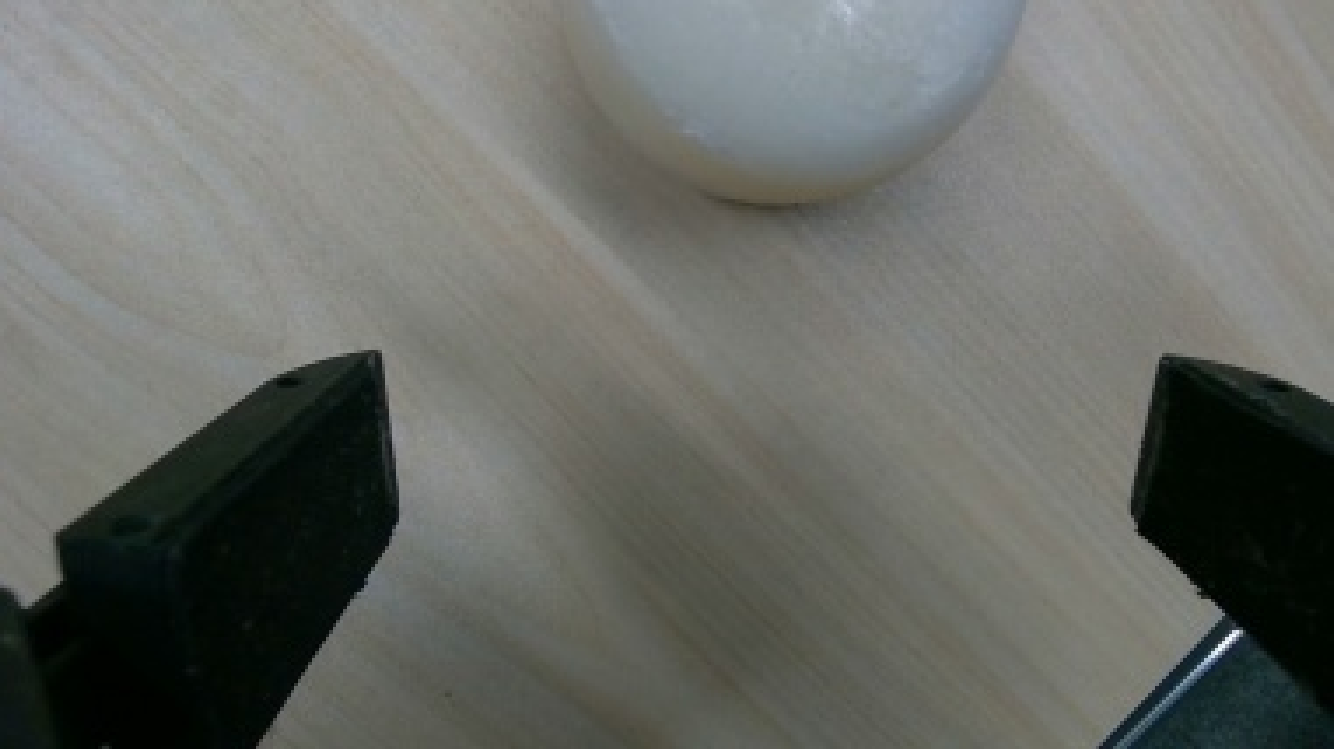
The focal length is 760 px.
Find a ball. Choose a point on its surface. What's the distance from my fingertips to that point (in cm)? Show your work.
Where the fingertips would meet: at (752, 372), depth ≈ 11.2 cm
Ball: at (800, 43), depth ≈ 9.5 cm
Forward = object depth - fingertip depth = 9.5 - 11.2 = -1.7 cm
Right of the fingertips ≈ 0.5 cm
Down from the fingertips ≈ -4.2 cm
Distance = √(forward² + right² + down²) = √((-1.7)² + 0.5² + (-4.2)²) = 4.6 cm
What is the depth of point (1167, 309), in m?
0.15
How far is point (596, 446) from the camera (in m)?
0.14
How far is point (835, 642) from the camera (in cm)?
14.6
